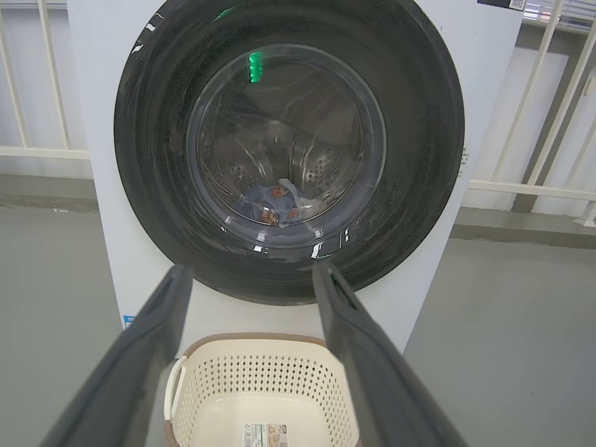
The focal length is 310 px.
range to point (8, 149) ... 1049 millimeters
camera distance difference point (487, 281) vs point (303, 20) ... 742 millimeters
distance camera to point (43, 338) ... 614 millimeters
